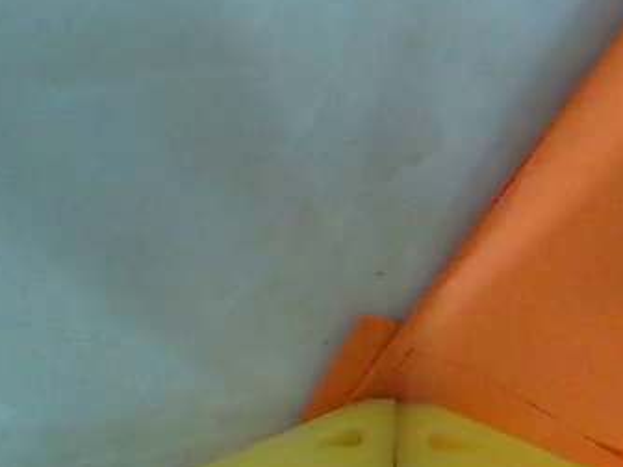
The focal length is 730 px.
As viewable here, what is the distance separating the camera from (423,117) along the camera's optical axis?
0.265 feet

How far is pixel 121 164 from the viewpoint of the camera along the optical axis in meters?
0.080

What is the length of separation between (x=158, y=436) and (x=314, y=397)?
0.019m

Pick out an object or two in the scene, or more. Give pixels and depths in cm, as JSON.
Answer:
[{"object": "pale table", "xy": [88, 0], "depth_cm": 7.3}]

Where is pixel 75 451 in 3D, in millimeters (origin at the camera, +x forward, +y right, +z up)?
(92, -28, -26)

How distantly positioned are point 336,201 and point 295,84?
0.014m

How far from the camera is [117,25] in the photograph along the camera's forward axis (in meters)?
0.074

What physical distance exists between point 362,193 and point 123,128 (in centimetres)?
2.7

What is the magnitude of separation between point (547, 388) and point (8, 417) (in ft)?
0.213

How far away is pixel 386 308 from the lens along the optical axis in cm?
8.9

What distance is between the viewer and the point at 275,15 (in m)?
0.075

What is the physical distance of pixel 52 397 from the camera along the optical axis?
0.089m

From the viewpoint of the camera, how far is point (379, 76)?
7.8cm

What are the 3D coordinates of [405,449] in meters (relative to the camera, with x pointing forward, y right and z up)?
(0.078, 0.010, -0.023)

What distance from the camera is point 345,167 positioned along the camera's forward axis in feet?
0.269
